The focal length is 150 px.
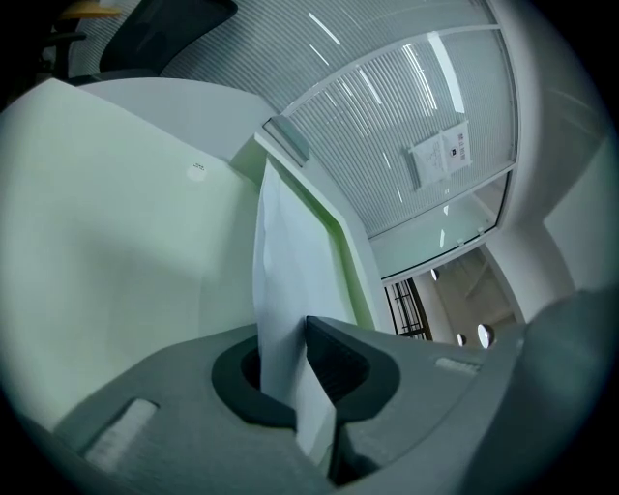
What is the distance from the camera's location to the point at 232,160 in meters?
0.158

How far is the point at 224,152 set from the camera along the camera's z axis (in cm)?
17.4

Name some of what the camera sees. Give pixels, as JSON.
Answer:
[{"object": "wall notice", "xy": [440, 156]}]

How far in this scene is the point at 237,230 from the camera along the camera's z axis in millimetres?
143

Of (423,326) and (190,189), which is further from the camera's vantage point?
(423,326)

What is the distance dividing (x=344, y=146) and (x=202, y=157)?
0.782m

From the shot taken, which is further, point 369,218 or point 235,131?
point 369,218

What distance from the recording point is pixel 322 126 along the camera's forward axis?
2.044ft

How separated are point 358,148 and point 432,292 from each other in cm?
574.7

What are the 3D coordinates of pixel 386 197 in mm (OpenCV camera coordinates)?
(544, -331, 913)

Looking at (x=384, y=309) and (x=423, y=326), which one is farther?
(x=423, y=326)

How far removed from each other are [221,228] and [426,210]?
134.5cm

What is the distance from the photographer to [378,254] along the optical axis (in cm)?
150.8

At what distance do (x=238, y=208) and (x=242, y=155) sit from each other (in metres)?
0.066

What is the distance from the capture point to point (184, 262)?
0.294 ft

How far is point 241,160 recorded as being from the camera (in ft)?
0.521

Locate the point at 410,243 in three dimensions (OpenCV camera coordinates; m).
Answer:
(1.074, -0.024, 1.342)

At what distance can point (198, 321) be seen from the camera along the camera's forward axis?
0.265ft
